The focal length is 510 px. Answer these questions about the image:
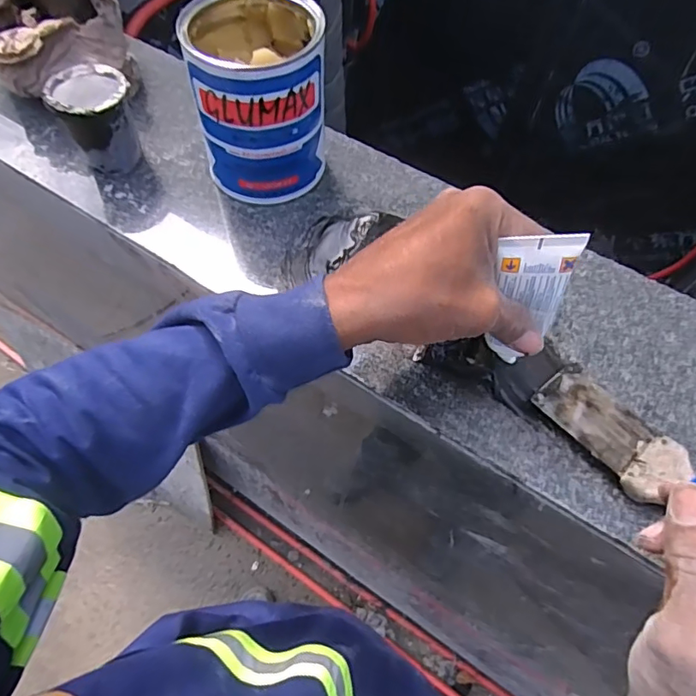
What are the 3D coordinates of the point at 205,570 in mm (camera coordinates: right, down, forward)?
(-391, 611, 1382)

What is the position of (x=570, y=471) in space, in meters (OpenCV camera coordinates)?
(0.142, 0.079, 0.331)

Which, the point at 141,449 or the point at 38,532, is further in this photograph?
the point at 141,449

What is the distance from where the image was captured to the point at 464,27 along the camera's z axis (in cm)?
158.7

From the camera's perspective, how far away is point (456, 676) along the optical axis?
126.1cm

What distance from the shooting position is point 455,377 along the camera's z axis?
360 millimetres

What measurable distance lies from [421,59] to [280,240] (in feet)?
5.38

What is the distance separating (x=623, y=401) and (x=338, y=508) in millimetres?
1206

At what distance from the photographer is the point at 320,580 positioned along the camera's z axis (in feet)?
4.52

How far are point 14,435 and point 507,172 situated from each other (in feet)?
5.99

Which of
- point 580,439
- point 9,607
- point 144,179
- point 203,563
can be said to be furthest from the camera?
point 203,563

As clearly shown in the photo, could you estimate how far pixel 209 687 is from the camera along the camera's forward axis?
0.964 feet

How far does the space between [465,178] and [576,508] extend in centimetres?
180.4

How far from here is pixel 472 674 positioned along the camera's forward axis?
1256 mm

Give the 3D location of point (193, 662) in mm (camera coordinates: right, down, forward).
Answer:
(-95, 192, 307)

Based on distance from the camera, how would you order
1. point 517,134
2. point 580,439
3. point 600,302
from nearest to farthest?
point 580,439
point 600,302
point 517,134

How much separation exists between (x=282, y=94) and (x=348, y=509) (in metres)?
1.28

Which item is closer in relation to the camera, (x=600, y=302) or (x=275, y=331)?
(x=275, y=331)

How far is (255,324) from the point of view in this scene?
0.856 feet

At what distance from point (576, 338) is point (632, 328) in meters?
0.04

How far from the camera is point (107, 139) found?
418 mm

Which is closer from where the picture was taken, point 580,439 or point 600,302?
point 580,439

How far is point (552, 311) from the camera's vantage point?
0.980 ft
